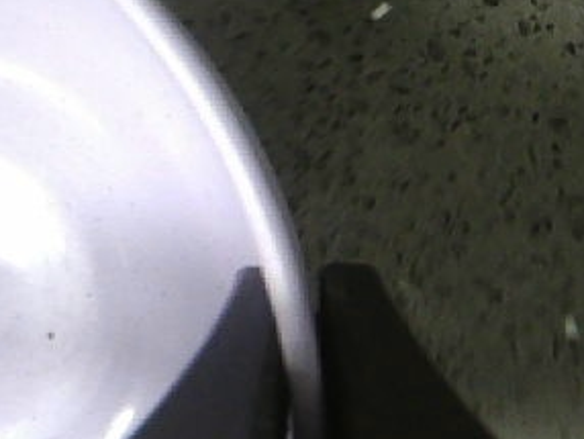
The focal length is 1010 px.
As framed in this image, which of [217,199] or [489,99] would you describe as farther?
[489,99]

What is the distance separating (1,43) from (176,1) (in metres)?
0.046

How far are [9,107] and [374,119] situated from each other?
65mm

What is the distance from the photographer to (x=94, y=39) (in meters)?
0.138

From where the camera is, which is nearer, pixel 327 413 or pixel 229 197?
pixel 327 413

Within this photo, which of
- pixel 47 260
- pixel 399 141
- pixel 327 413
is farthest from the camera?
pixel 399 141

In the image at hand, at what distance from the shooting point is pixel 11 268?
160mm

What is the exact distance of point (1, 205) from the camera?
158mm

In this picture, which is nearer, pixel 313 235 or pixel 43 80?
pixel 43 80

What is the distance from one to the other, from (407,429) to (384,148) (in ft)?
0.337

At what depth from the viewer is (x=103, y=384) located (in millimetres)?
159

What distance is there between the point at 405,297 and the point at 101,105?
7.0 cm

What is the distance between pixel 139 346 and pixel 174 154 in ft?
0.103

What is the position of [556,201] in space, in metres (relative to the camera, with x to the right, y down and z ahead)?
(0.047, -0.003, 0.179)

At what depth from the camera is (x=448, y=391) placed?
0.300ft

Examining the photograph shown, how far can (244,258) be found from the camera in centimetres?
13.7

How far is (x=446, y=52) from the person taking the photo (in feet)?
0.586

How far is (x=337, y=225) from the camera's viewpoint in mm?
185

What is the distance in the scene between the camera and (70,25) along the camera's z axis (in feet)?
0.452

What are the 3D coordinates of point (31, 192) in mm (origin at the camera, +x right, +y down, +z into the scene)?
(-40, -4, 157)

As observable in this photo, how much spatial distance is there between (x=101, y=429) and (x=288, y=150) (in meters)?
0.058

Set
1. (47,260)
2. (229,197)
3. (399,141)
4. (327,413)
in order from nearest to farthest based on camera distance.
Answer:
(327,413), (229,197), (47,260), (399,141)

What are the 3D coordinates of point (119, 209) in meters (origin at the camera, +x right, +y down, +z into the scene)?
(-0.026, -0.002, 0.152)
